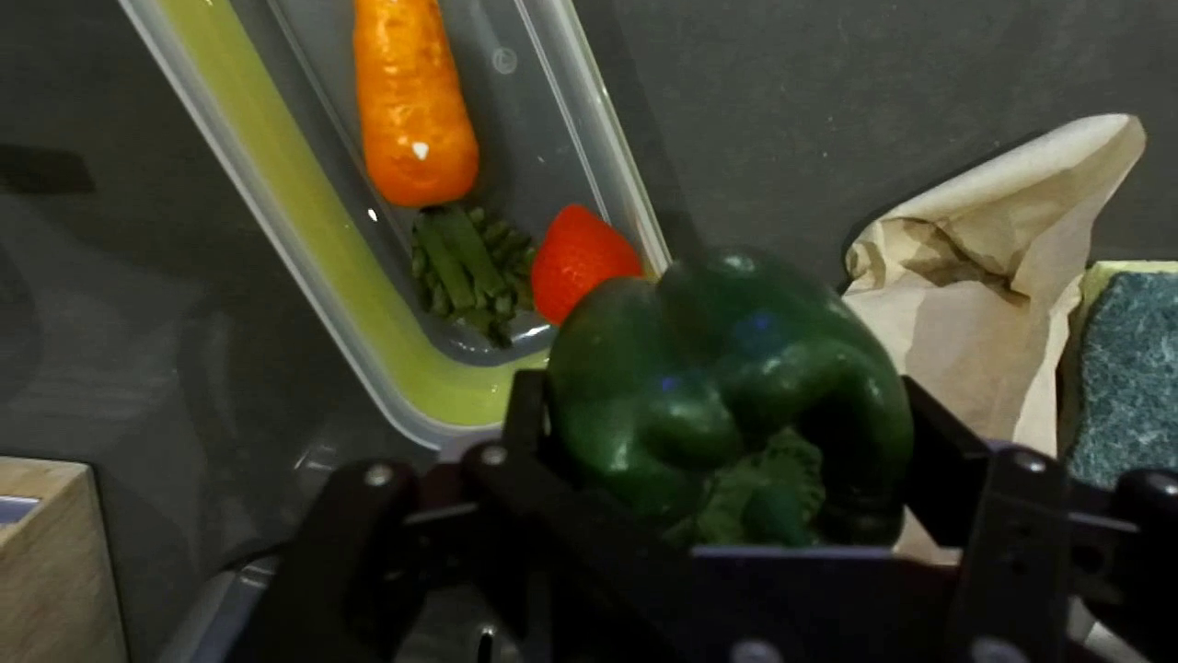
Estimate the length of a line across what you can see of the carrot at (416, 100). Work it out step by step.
Physical size ≈ 3.4 cm
Opposite edges: (359, 107), (461, 95)
Size in the image = √((461 - 359)² + (107 - 95)²) = 103 px
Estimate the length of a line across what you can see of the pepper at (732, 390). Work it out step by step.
Physical size ≈ 7.1 cm
Opposite edges: (549, 375), (907, 406)
Size in the image = √((907 - 549)² + (406 - 375)²) = 359 px
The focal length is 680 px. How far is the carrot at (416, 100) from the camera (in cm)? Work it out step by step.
Depth = focal length · physical size / size in the image = 680 · 3.4 / 103 = 22.4 cm
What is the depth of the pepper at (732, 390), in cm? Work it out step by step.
Depth = focal length · physical size / size in the image = 680 · 7.1 / 359 = 13.4 cm
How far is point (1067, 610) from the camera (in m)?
0.077
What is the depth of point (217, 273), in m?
0.290
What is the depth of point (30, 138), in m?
0.266
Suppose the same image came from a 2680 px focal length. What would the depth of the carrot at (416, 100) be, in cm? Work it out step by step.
Depth = focal length · physical size / size in the image = 2680 · 3.4 / 103 = 88.5 cm
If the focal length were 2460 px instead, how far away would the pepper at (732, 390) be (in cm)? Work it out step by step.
Depth = focal length · physical size / size in the image = 2460 · 7.1 / 359 = 48.7 cm
